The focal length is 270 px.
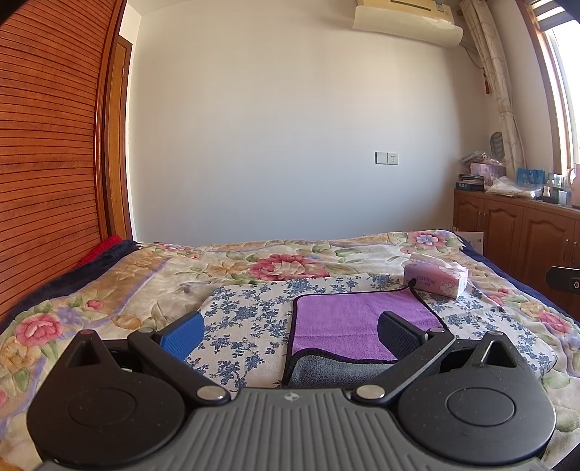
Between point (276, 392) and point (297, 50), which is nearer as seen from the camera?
point (276, 392)

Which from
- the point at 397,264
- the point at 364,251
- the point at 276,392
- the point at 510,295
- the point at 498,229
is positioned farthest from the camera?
the point at 498,229

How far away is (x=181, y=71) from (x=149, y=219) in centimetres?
117.2

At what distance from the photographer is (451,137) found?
1695 millimetres

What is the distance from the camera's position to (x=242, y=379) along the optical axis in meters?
0.345

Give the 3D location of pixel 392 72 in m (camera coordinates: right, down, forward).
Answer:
(0.734, -1.325, 1.580)

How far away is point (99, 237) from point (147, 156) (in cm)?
114.9

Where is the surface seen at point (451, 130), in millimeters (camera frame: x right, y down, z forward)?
(1227, -938, 1680)

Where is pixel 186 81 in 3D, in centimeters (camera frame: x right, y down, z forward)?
(-78.5, -124.8, 158.5)

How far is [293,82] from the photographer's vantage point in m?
1.618

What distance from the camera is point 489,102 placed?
152.7cm

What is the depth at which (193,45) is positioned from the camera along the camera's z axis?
1.501 metres

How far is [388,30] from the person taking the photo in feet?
4.629

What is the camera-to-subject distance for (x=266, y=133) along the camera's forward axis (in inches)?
67.57

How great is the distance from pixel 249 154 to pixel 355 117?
0.781m

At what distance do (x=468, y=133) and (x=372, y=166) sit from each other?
0.924 meters

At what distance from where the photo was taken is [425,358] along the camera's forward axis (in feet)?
0.244

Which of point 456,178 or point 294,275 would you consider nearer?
point 294,275

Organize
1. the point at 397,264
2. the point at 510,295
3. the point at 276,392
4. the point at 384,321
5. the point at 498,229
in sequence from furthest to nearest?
the point at 498,229 → the point at 397,264 → the point at 510,295 → the point at 384,321 → the point at 276,392

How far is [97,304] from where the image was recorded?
539 mm

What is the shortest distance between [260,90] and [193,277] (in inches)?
57.29

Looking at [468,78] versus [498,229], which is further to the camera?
[468,78]

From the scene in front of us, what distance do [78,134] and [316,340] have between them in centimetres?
99.6
